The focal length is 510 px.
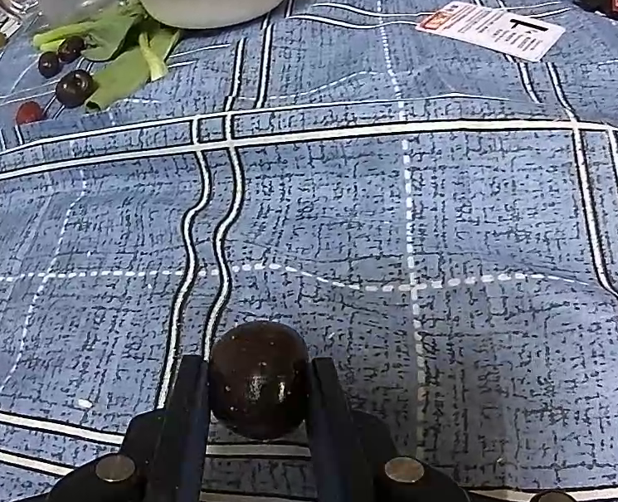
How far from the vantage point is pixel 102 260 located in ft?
0.67

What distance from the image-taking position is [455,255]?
0.17 meters

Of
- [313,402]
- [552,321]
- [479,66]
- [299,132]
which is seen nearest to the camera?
[313,402]

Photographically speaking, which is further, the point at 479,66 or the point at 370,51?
the point at 370,51

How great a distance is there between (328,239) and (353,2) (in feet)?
0.71

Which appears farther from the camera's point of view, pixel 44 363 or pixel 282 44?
pixel 282 44

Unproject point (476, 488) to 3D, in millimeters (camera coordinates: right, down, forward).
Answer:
(46, 62, 120)

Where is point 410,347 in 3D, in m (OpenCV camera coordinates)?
(0.031, 0.029, 0.152)

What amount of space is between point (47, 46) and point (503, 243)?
0.42 metres

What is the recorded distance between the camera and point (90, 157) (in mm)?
231

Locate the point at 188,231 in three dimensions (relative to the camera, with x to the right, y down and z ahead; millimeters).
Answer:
(-49, -8, 204)

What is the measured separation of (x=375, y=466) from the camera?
0.273ft

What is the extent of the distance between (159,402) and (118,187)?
120 millimetres

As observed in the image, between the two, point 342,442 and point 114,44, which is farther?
point 114,44

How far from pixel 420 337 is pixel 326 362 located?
0.145ft

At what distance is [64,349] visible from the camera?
17.4 cm

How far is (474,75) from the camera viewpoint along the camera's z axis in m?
0.23

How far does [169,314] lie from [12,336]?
0.07 metres

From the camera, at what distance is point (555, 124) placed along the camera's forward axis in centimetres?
17.9

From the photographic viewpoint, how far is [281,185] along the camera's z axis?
0.693 feet

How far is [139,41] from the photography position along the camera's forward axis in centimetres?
33.9

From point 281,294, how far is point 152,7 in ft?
0.83

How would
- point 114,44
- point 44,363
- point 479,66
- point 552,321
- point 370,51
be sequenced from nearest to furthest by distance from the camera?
point 552,321, point 44,363, point 479,66, point 370,51, point 114,44
